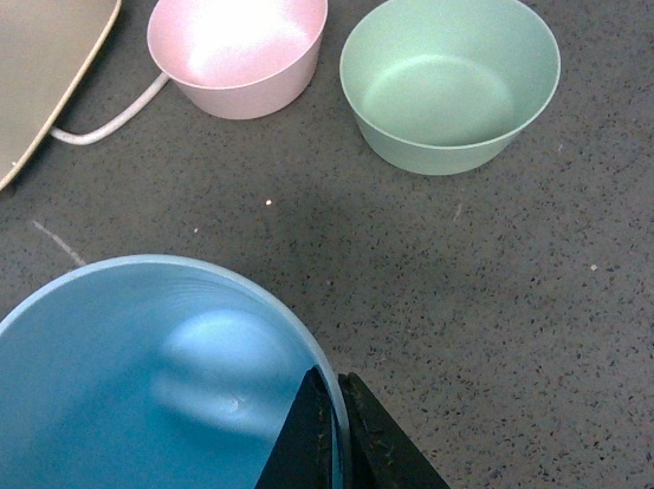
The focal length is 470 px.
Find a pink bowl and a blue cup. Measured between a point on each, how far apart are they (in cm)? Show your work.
Pink bowl: at (237, 47), depth ≈ 34.1 cm
Blue cup: at (124, 402), depth ≈ 14.4 cm
Gap in the image plane ≈ 20.7 cm
Depth gap = 34.1 − 14.4 = 19.7 cm
Straight-line distance = √(gap in the image plane² + depth gap²) = √(20.7² + 19.7²) = 28.6 cm
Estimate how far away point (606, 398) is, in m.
0.229
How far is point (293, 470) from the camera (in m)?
0.069
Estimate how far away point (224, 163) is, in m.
0.314
